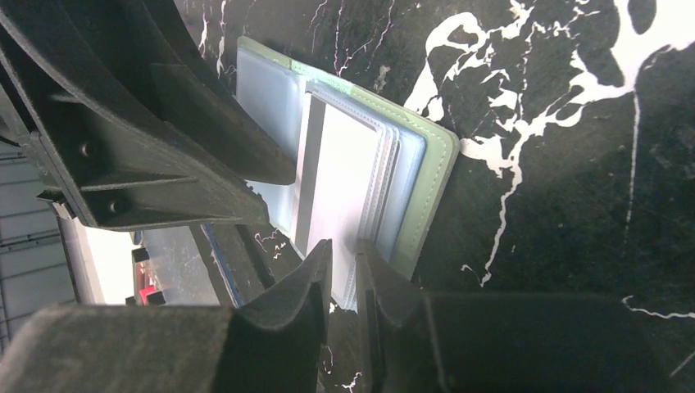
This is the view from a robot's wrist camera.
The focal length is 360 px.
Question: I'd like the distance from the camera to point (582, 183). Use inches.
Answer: It's about 3.7in away.

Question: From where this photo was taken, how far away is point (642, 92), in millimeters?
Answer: That's 81mm.

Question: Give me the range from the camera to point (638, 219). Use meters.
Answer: Around 0.086m.

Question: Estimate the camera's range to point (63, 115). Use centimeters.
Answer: That's 14.0cm.

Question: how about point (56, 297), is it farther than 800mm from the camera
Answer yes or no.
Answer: yes

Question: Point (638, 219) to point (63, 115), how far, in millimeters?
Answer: ~196mm

